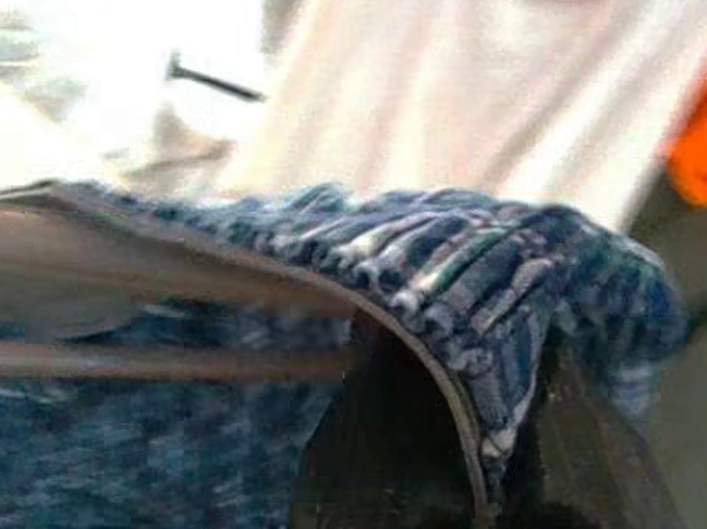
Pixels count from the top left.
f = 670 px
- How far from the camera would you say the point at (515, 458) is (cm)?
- 6.2 cm or so.
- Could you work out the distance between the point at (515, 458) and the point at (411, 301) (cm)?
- About 1.8 cm apart.
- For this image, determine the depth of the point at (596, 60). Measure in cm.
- Around 52.5 cm.
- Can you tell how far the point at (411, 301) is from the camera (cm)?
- I'd say 6.3 cm.
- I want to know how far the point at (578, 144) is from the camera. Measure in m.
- Roughly 0.554 m from the viewpoint.
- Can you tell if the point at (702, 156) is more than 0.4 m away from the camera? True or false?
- true
